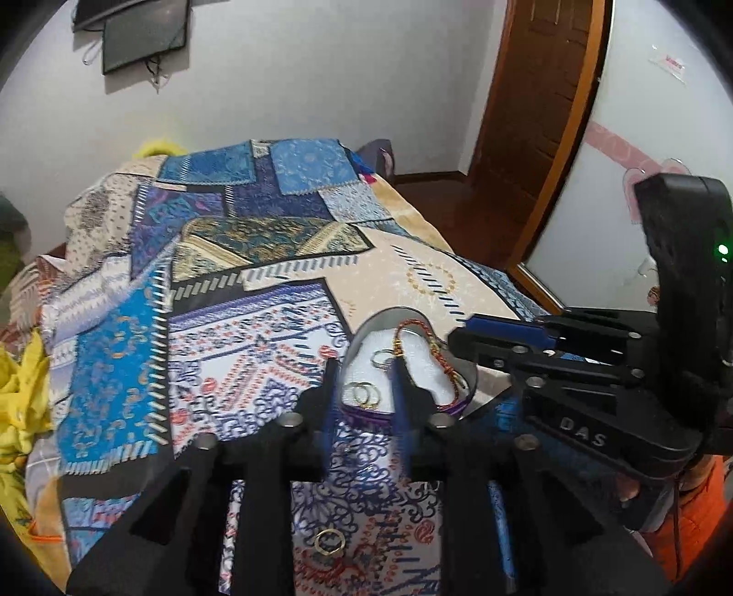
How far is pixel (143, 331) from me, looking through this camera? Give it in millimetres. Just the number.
206
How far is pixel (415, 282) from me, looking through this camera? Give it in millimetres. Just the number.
294
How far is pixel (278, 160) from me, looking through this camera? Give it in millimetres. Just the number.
625
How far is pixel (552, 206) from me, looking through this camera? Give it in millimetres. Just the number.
957
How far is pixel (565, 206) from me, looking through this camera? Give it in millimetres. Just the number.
906
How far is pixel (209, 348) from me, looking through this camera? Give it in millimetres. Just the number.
219
